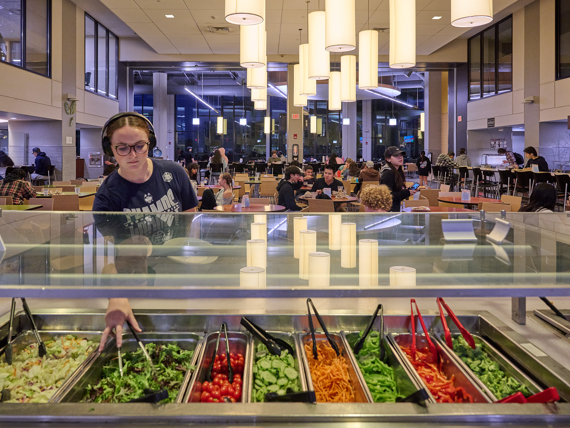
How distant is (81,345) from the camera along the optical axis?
1.57 meters

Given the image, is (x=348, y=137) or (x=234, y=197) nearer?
(x=234, y=197)

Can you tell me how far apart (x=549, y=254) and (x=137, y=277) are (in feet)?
3.47

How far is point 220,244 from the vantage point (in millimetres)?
1432

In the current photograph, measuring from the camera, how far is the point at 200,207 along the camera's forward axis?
20.2ft

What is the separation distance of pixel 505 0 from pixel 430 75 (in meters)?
8.28

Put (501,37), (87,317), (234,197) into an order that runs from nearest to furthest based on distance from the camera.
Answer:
(87,317)
(234,197)
(501,37)

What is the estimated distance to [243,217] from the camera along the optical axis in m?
2.00

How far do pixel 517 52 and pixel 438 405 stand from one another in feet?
45.8

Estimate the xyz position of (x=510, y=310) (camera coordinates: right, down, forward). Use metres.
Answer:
(0.85, 0.36, 1.77)

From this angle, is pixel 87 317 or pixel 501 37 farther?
pixel 501 37

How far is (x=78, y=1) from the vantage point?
1180cm

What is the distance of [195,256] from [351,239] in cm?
53

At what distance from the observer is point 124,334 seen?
5.11 ft

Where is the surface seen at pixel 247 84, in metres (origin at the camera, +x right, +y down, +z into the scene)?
(-0.52, -1.79, 6.44)

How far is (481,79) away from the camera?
14712mm

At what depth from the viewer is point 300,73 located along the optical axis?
22.6 feet

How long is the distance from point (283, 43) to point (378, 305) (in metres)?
13.2

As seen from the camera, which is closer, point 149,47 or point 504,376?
point 504,376

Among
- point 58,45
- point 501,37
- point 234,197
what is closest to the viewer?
point 234,197

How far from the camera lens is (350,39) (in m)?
4.41

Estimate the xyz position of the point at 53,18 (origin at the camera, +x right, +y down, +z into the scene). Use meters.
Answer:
(-5.59, -4.71, 11.11)

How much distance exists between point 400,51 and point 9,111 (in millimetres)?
8277
